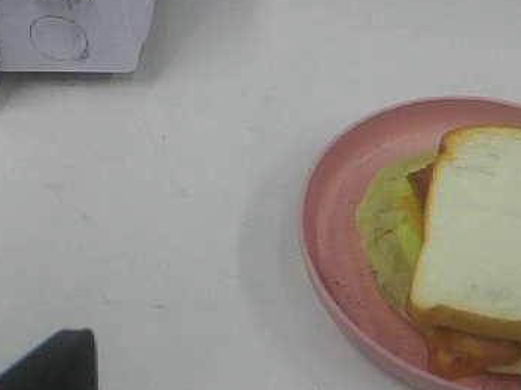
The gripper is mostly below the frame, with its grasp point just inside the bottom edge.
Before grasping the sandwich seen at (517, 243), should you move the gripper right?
yes
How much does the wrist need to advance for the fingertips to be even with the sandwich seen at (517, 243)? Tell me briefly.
About 238 mm.
